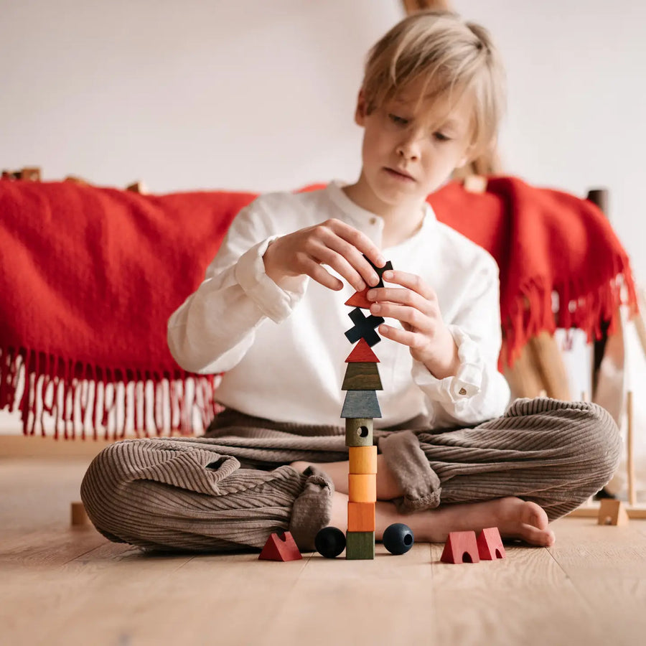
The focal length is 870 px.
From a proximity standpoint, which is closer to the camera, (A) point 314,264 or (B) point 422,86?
(A) point 314,264

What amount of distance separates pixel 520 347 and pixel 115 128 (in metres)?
1.65

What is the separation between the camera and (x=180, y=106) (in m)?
2.71

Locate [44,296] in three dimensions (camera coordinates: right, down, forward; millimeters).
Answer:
(-482, -45, 1497)

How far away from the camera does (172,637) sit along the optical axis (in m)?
0.62

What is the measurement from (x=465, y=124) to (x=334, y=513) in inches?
23.2

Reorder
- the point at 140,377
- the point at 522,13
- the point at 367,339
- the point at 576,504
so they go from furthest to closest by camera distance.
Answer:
1. the point at 522,13
2. the point at 140,377
3. the point at 576,504
4. the point at 367,339

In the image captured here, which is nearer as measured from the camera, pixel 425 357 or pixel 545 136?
pixel 425 357

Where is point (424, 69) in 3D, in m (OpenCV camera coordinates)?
(0.14, -0.36, 1.21)

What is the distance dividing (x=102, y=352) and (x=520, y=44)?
5.70 ft

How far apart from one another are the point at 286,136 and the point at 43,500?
1477mm

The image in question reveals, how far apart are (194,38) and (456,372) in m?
1.97

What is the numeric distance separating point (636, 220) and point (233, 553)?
1929 mm

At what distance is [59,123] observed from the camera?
2.71m

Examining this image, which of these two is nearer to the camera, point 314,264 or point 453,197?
point 314,264

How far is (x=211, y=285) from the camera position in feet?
3.65

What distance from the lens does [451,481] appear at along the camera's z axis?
1.11 metres

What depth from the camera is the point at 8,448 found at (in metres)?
2.68

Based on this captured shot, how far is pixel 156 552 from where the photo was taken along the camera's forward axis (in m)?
1.05

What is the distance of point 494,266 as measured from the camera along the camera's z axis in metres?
1.40

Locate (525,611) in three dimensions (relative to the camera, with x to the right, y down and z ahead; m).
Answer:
(0.17, 0.24, 0.71)

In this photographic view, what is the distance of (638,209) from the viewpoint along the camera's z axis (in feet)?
8.38

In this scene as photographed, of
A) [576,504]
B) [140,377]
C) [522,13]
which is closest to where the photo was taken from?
[576,504]
